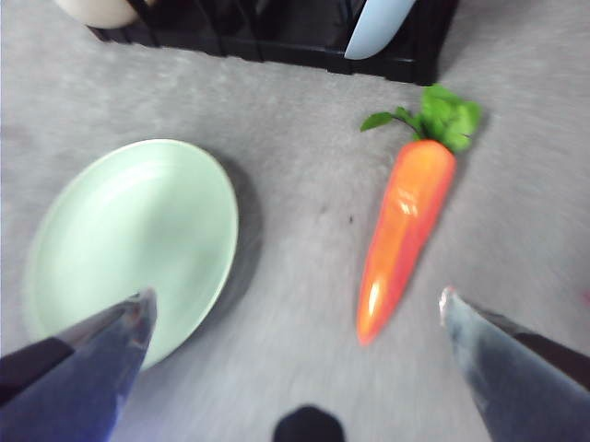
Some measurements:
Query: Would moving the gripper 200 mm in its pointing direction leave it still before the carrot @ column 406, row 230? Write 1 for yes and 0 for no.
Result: 0
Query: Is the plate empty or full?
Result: Empty
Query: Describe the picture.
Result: A robot gripper is above a grey surface holding a pale green plate and an orange carrot with a green top, with part of a black rack at the top edge.
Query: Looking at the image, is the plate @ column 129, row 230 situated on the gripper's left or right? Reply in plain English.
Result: In the photo, the plate @ column 129, row 230 is found to the left of the gripper.
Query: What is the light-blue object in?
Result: The light-blue object is in a black slatted rack.
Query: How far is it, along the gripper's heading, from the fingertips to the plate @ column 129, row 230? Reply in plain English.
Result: Ignoring sideways offset, the plate @ column 129, row 230 is ahead of the fingertips along the approach axis by 232 mm.
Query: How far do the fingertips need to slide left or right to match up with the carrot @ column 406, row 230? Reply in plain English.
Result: The lateral move that lines the hand up with the carrot @ column 406, row 230 is 68 mm right.
